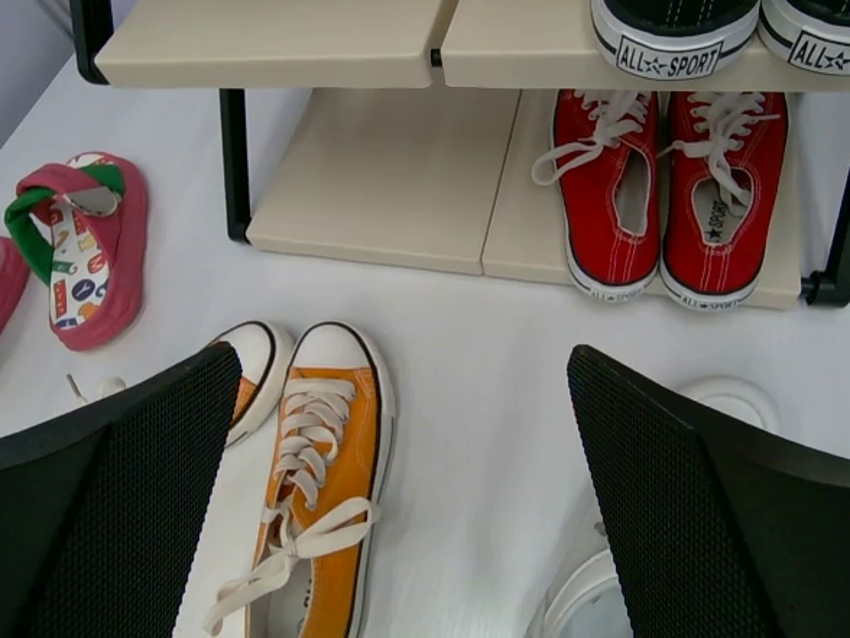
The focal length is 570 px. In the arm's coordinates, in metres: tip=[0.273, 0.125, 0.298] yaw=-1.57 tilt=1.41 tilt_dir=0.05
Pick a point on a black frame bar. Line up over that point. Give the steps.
Black frame bar: pixel (830, 287)
Spot straight below the gripper: (511, 520)
Gap right in the picture ≈ 0.235 m
Gap up in the picture ≈ 0.143 m
Picture right, in the arm's axes = (cos(yaw), sin(yaw)) = (cos(-1.57), sin(-1.57)) = (0.001, -1.000)
Picture up, in the arm's axes = (-sin(yaw), cos(yaw)) = (1.000, 0.001)
Move = gap right * picture right + gap up * picture up = 0.235 * (0.001, -1.000) + 0.143 * (1.000, 0.001) = (0.143, -0.235) m
New position = tip + move = (0.273, 0.125) + (0.143, -0.235) = (0.416, -0.110) m
Length of the move = sqrt(0.143^2 + (-0.235)^2) = 0.275 m
Lined up already (within 0.02 m)? 0.275 >= 0.02, so no
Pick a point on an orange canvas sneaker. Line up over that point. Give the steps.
Orange canvas sneaker: pixel (338, 482)
Spot straight below the gripper: (511, 520)
Gap right in the picture ≈ -0.110 m
Gap up in the picture ≈ 0.021 m
Picture right, in the arm's axes = (cos(yaw), sin(yaw)) = (cos(-1.57), sin(-1.57)) = (0.001, -1.000)
Picture up, in the arm's axes = (-sin(yaw), cos(yaw)) = (1.000, 0.001)
Move = gap right * picture right + gap up * picture up = -0.110 * (0.001, -1.000) + 0.021 * (1.000, 0.001) = (0.021, 0.110) m
New position = tip + move = (0.273, 0.125) + (0.021, 0.110) = (0.294, 0.235) m
Length of the move = sqrt(0.021^2 + 0.110^2) = 0.112 m
Lined up already (within 0.02 m)? 0.112 >= 0.02, so no
